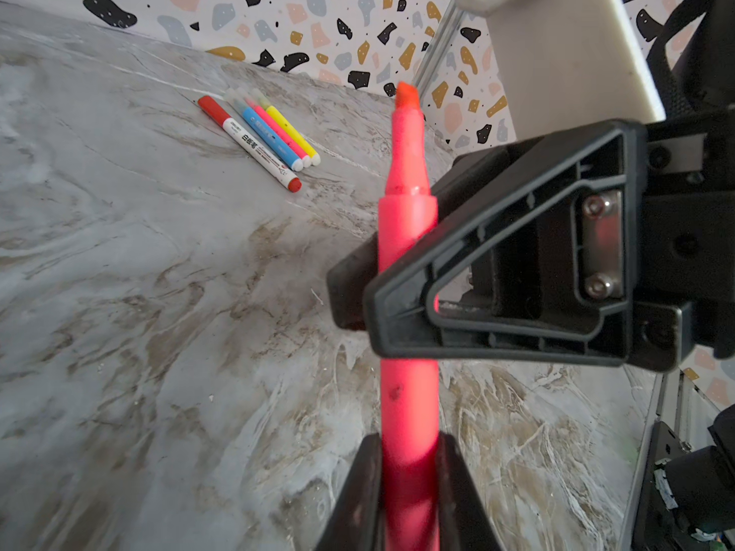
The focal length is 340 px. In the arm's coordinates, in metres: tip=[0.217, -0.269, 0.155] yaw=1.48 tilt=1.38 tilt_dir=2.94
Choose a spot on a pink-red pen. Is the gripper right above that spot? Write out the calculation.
Pink-red pen: at (407, 407)
Where the gripper would land: (412, 461)
Offset right in the image ≈ -0.010 m
Offset up in the image ≈ 0.004 m
Image right, in the arm's axes = (cos(yaw), sin(yaw)) = (cos(1.48), sin(1.48)) = (0.091, 0.996)
Image up, in the arm's axes = (-sin(yaw), cos(yaw)) = (-0.996, 0.091)
Move = offset right × image right + offset up × image up = -0.010 × (0.091, 0.996) + 0.004 × (-0.996, 0.091) = (-0.005, -0.010) m
Goal = tip + move = (0.217, -0.269) + (-0.005, -0.010) = (0.212, -0.279) m
Length of the move = √((-0.005)² + (-0.010)²) = 0.011 m
Lined up (within 0.02 m)? 0.011 < 0.02, so yes
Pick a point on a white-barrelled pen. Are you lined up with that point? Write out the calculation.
White-barrelled pen: at (250, 145)
Where the gripper would land: (412, 461)
Offset right in the image ≈ -0.130 m
Offset up in the image ≈ 0.324 m
Image right, in the arm's axes = (cos(yaw), sin(yaw)) = (cos(1.48), sin(1.48)) = (0.091, 0.996)
Image up, in the arm's axes = (-sin(yaw), cos(yaw)) = (-0.996, 0.091)
Move = offset right × image right + offset up × image up = -0.130 × (0.091, 0.996) + 0.324 × (-0.996, 0.091) = (-0.335, -0.100) m
Goal = tip + move = (0.217, -0.269) + (-0.335, -0.100) = (-0.118, -0.369) m
Length of the move = √((-0.335)² + (-0.100)²) = 0.350 m
Lined up (within 0.02 m)? 0.350 ≥ 0.02, so no
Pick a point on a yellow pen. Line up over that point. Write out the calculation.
Yellow pen: at (292, 134)
Where the gripper would land: (412, 461)
Offset right in the image ≈ -0.102 m
Offset up in the image ≈ 0.386 m
Image right, in the arm's axes = (cos(yaw), sin(yaw)) = (cos(1.48), sin(1.48)) = (0.091, 0.996)
Image up, in the arm's axes = (-sin(yaw), cos(yaw)) = (-0.996, 0.091)
Move = offset right × image right + offset up × image up = -0.102 × (0.091, 0.996) + 0.386 × (-0.996, 0.091) = (-0.394, -0.066) m
Goal = tip + move = (0.217, -0.269) + (-0.394, -0.066) = (-0.177, -0.335) m
Length of the move = √((-0.394)² + (-0.066)²) = 0.399 m
Lined up before the move (within 0.02 m)? 0.399 ≥ 0.02, so no
